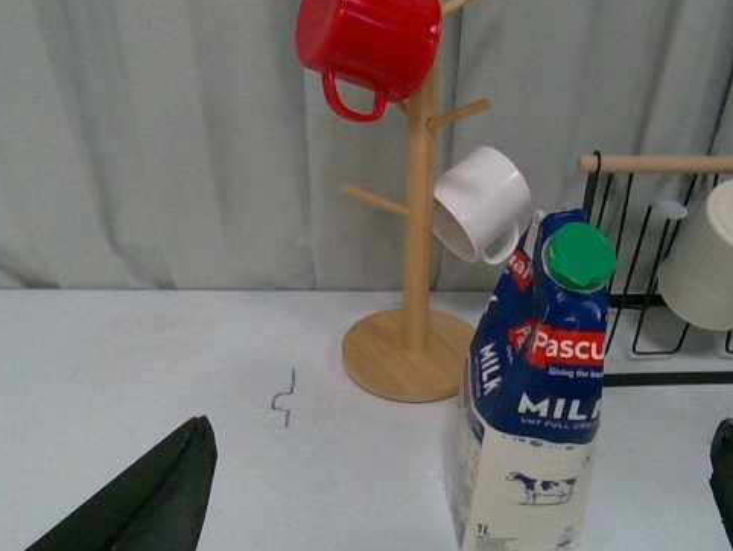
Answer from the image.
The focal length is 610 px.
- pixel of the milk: (534, 393)
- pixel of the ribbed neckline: Not in frame
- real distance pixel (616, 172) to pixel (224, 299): 39.0 centimetres
